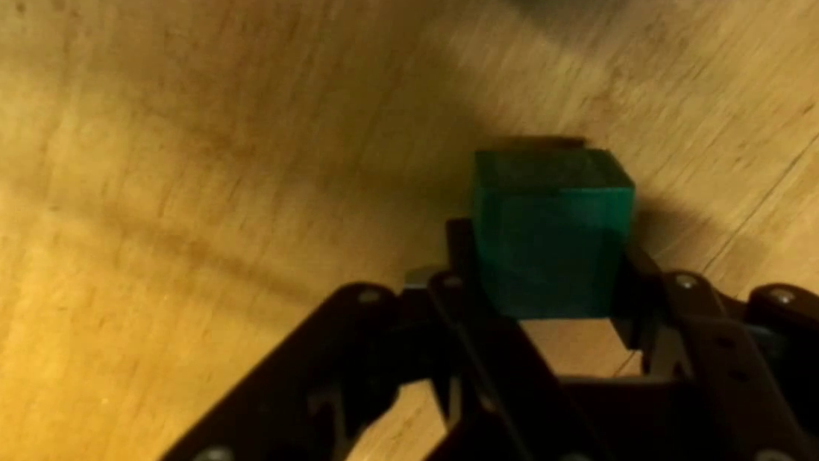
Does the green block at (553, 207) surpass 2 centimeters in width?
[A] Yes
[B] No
A

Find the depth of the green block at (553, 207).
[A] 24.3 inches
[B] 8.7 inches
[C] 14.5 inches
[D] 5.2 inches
D

